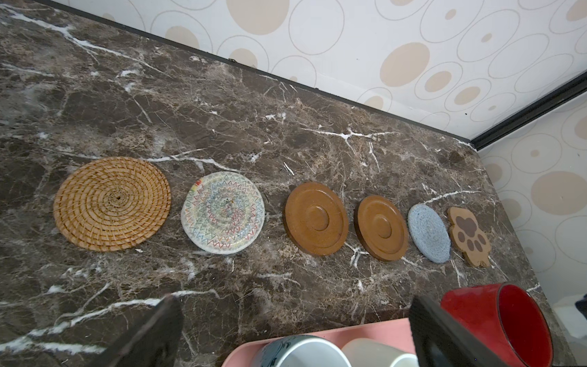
Question: How far is it from the point at [380, 356] over to the point at [528, 51] (cm)?
Answer: 66.1

Question: Estimate the camera's range to the point at [387, 8]. (Unit: cm)
Answer: 40.9

Question: Guess how far the point at [137, 319] is from the lens. (Unit: cm)
Answer: 23.5

Question: Can you tell me whether the point at [380, 356] or the point at [519, 35] is closer to the camera?
Answer: point at [380, 356]

